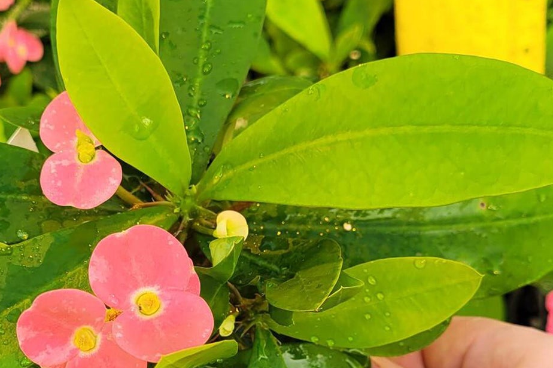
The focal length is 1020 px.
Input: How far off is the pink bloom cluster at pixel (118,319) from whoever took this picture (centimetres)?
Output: Close to 33.6 centimetres.
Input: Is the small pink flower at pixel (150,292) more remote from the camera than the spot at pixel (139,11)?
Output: No.
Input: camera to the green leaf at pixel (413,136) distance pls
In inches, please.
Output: Depth: 13.8 inches.
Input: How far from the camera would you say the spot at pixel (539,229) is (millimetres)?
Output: Roughly 436 millimetres.
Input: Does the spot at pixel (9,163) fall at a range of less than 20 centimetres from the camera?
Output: No.
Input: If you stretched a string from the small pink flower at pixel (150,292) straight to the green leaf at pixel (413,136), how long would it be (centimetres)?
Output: Around 10.5 centimetres, point to point.
